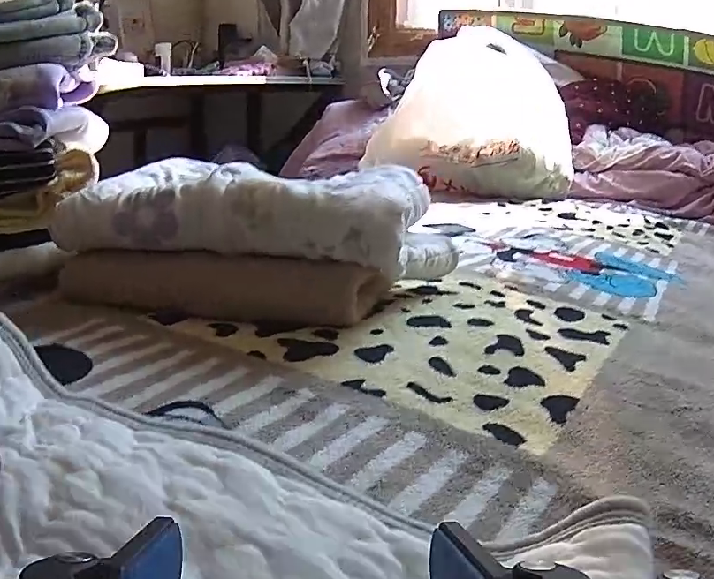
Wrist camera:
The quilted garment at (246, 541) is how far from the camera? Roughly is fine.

approximately 0.16 m

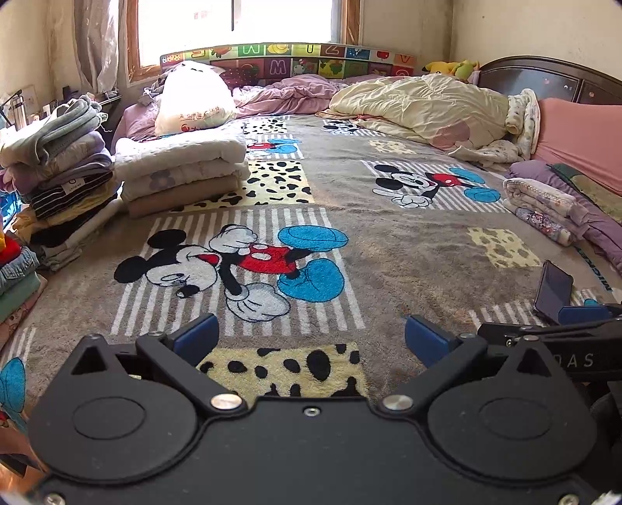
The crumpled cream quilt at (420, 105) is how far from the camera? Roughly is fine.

approximately 0.98 m

